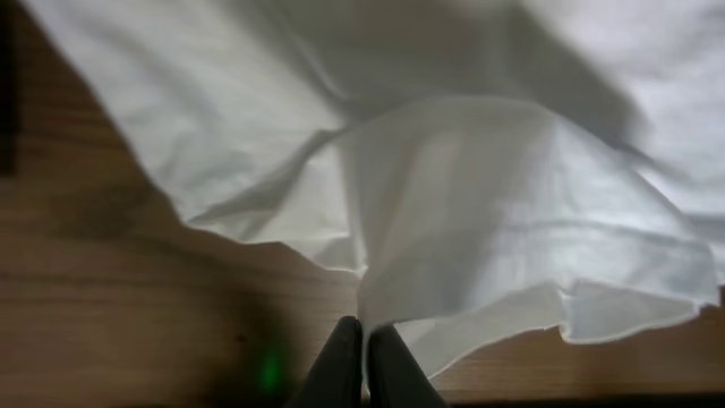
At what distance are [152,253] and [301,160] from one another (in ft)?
0.314

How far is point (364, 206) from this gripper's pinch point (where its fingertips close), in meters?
0.087

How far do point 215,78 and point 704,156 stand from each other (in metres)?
0.231

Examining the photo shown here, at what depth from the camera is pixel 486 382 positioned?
0.263 meters

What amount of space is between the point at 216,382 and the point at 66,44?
0.689ft

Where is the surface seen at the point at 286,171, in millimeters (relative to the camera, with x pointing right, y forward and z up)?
(-37, 171, 15)

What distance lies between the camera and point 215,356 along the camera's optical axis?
0.232 m

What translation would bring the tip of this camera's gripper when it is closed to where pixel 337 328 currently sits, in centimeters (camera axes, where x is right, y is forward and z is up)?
(-0.6, -1.0, 0.5)

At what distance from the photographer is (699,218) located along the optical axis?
7.75 inches

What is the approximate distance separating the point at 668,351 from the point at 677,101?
19.1 cm

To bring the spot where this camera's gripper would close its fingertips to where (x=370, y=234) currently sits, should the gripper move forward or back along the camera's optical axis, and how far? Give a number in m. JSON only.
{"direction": "forward", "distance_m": 0.086}

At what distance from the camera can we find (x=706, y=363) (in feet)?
0.867

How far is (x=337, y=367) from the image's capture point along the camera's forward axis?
66mm

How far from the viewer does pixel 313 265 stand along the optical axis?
0.200 m

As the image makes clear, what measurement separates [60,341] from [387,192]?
0.217m

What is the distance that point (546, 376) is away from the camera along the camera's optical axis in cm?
26.3

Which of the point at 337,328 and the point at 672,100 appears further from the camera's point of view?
the point at 672,100

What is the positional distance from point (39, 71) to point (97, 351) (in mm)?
168

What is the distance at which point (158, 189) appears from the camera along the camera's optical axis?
17.2cm

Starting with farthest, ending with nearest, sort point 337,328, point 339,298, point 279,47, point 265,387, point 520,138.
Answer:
point 265,387 → point 339,298 → point 520,138 → point 279,47 → point 337,328

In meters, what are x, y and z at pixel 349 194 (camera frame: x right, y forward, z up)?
(-0.007, 0.175, 0.005)

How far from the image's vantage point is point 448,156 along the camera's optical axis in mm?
167

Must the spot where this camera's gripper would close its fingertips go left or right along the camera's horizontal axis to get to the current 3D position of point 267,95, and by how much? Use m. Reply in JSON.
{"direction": "left", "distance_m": 0.040}

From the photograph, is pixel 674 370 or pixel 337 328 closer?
pixel 337 328

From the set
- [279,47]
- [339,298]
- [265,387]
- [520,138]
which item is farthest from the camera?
[265,387]

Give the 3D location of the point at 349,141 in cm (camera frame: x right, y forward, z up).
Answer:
(-0.7, 16.6, 2.8)

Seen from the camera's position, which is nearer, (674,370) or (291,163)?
(291,163)
